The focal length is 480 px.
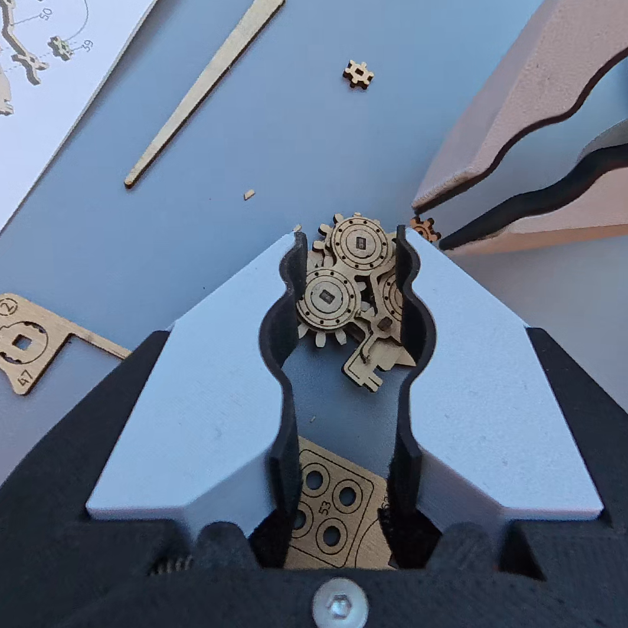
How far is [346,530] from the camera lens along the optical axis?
0.466 ft

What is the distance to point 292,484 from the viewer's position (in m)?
0.089

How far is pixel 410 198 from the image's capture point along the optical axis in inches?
6.89

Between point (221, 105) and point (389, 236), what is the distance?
76 millimetres

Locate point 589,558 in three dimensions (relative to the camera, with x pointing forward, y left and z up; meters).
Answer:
(0.058, -0.034, -0.029)

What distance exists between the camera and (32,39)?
0.151 meters

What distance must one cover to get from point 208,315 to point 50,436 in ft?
0.113

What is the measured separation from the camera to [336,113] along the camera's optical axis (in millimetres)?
177

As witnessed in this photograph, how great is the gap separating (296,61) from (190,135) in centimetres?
5.4

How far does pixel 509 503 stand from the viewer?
0.064 meters

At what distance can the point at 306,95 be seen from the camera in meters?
0.175

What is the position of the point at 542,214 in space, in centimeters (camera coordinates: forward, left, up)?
(12.0, -6.1, 2.7)

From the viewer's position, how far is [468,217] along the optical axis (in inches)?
7.02

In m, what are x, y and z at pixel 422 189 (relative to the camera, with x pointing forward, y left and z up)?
(0.136, -0.033, 0.038)

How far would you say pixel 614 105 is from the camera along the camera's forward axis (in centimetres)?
21.6
